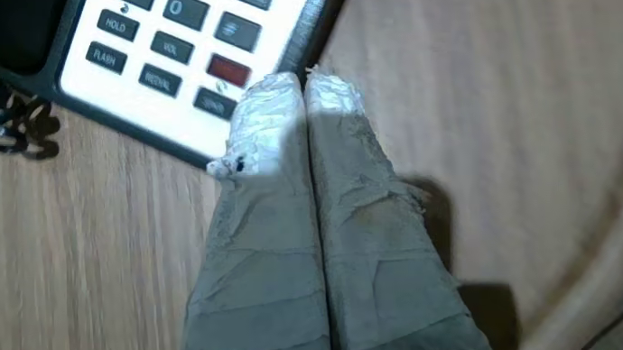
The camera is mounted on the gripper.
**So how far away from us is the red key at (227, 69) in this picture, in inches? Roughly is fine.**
roughly 8 inches

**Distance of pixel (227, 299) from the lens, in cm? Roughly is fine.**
roughly 8 centimetres

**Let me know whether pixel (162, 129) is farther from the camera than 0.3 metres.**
no

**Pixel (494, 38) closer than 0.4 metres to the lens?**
yes

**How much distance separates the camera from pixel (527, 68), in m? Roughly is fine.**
roughly 0.23 metres

